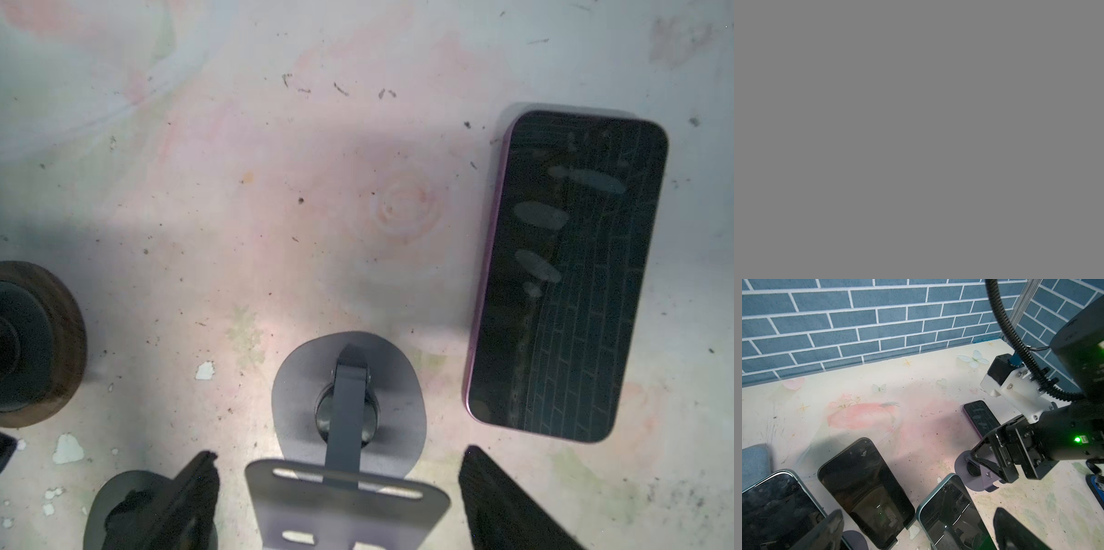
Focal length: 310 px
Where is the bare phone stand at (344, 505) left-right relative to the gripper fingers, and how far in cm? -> 0.4 to the right
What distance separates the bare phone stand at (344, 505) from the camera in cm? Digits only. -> 9.1
